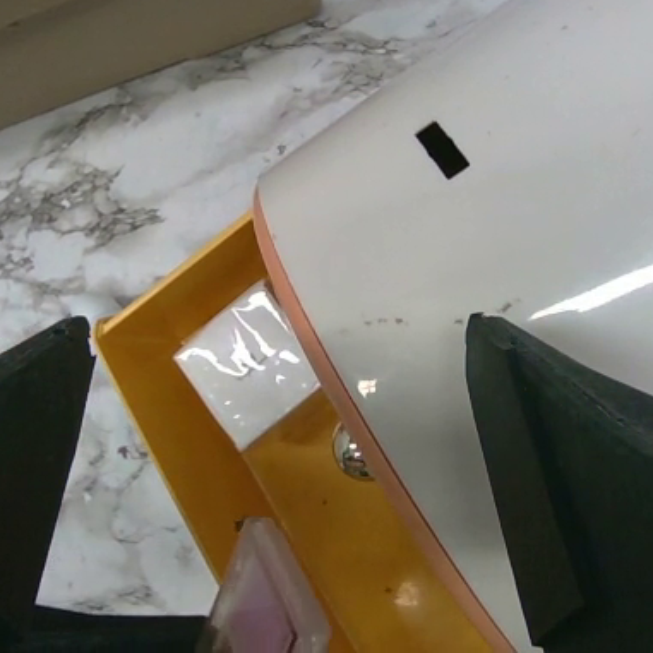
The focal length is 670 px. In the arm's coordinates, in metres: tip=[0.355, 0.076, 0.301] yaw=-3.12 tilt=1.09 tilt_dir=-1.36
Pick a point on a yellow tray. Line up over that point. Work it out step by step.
Yellow tray: at (383, 600)
Where the gripper would land: (329, 340)
Offset right in the image ≈ -0.027 m (as if seen from straight overhead; perspective puts the point's pixel right of the landing spot)
Offset up in the image ≈ -0.114 m
Image right, in the arm's axes = (cos(yaw), sin(yaw)) = (cos(-3.12), sin(-3.12)) = (-1.000, -0.022)
Image up, in the arm's axes = (-sin(yaw), cos(yaw)) = (0.022, -1.000)
Move = offset right × image right + offset up × image up = -0.027 × (-1.000, -0.022) + (-0.114) × (0.022, -1.000) = (0.024, 0.115) m
Goal = tip + move = (0.355, 0.076) + (0.024, 0.115) = (0.379, 0.191) m
Distance to move = √(0.024² + 0.115²) = 0.117 m
Lined up already (within 0.02 m)? 0.117 ≥ 0.02, so no
